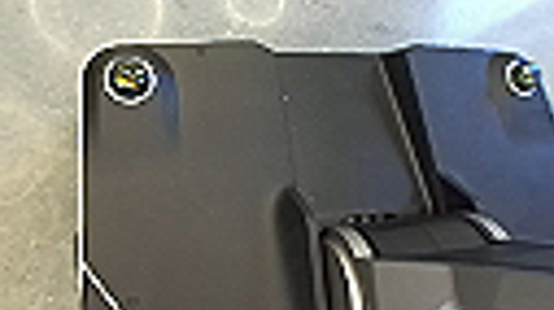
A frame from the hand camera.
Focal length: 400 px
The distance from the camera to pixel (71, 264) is 25.9 inches.
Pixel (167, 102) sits 17.5 inches from the camera.
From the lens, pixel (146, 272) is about 15.4 inches away.
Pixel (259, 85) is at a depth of 18.9 inches.
